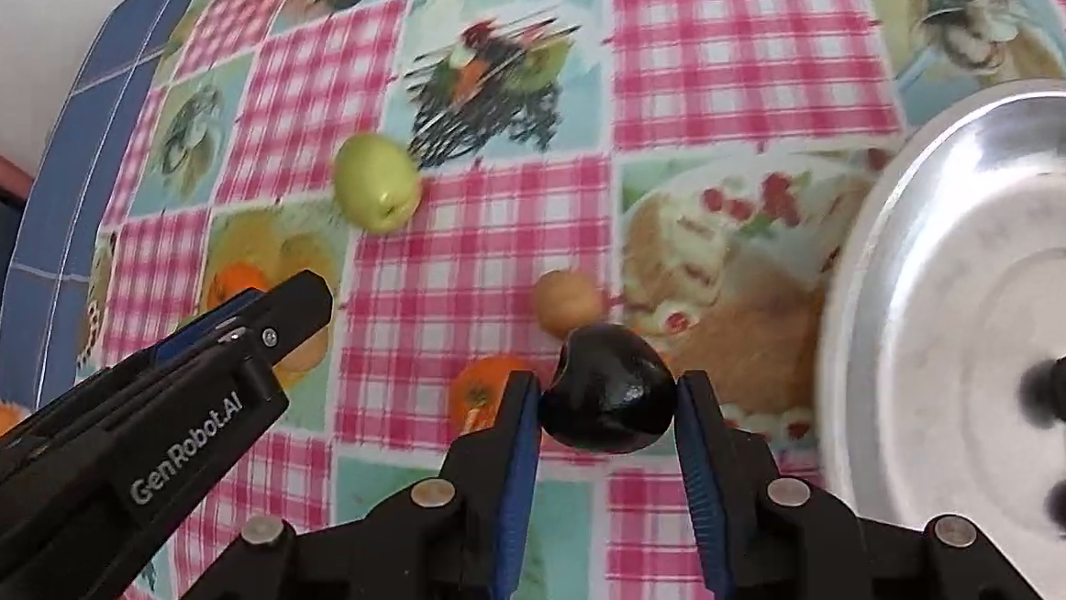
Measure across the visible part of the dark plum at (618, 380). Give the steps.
Real size ≈ 2.7 cm
Endpoints: (589, 451), (638, 335)
Apparent size = sqrt((638 - 589)^2 + (451 - 335)^2) = 126 px
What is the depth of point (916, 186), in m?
0.172
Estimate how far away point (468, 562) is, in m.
0.064
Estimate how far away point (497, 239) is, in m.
0.231
